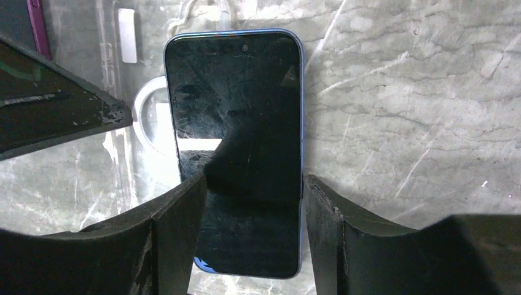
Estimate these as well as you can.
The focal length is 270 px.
TCP approach offset of the phone at 234,70: 4cm
lateral gap from the gripper to the phone at 234,70: 1cm left
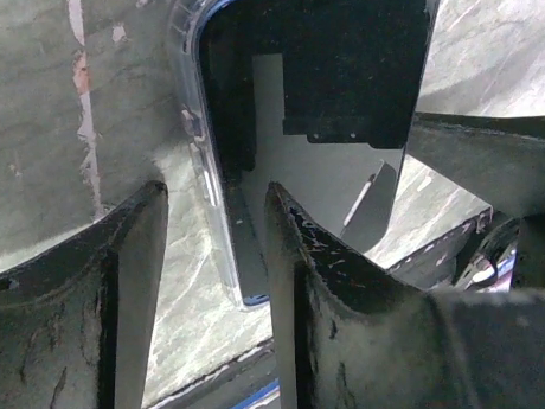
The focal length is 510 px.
lateral gap from the gripper to the blue-edged phone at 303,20: 2cm right
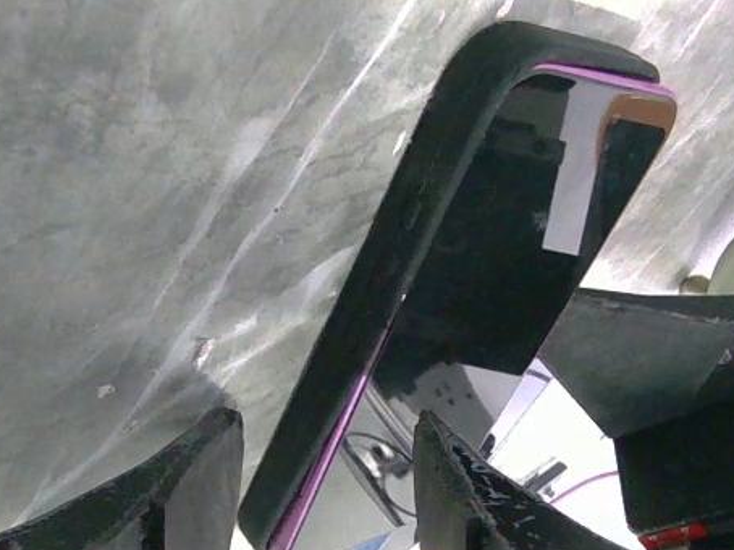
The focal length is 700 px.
lateral gap from the gripper to the purple-edged phone: 5cm right
